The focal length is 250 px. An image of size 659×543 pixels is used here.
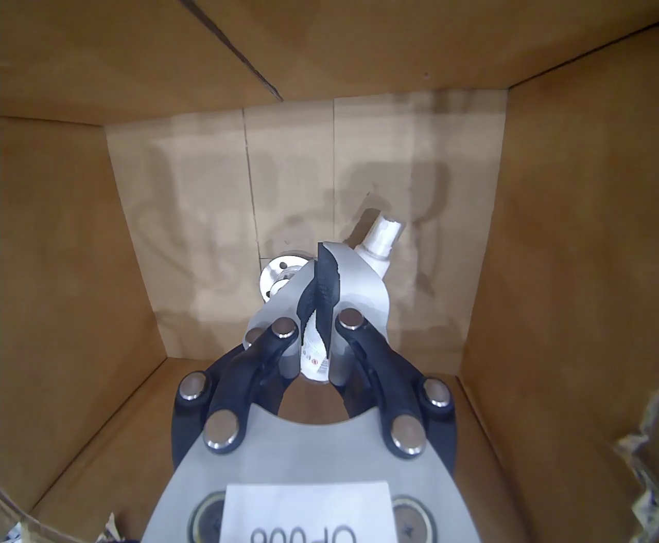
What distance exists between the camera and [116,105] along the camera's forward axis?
15.3 centimetres

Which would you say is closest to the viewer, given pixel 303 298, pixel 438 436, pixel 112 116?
pixel 438 436

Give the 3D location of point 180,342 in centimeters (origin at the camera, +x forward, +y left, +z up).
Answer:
(24.9, 13.9, -7.8)

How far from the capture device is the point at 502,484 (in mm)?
150

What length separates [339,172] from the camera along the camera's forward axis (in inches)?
7.16

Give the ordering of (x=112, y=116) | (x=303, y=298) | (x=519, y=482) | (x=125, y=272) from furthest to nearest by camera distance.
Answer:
(x=125, y=272), (x=112, y=116), (x=519, y=482), (x=303, y=298)

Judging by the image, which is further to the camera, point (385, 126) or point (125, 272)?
point (125, 272)

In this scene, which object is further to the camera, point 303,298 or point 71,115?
point 71,115

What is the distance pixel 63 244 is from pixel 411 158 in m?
0.257

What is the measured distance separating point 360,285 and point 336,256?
0.70 inches

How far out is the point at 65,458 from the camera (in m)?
0.159

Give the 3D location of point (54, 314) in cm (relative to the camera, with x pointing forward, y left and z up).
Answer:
(16.4, 18.4, -3.4)

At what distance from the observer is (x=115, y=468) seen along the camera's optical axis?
161 millimetres

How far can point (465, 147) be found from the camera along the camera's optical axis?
165 mm

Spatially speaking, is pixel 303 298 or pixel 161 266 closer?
pixel 303 298

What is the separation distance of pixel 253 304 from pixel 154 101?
0.166m

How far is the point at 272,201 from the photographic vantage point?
0.637ft

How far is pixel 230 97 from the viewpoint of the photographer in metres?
0.156

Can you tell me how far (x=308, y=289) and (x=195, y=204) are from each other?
5.58 inches

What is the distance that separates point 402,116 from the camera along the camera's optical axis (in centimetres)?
16.4

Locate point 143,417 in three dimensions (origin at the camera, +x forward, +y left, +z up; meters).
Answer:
(0.199, 0.145, -0.126)

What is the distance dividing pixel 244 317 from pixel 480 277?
20.7 cm

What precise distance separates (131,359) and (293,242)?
0.185 metres
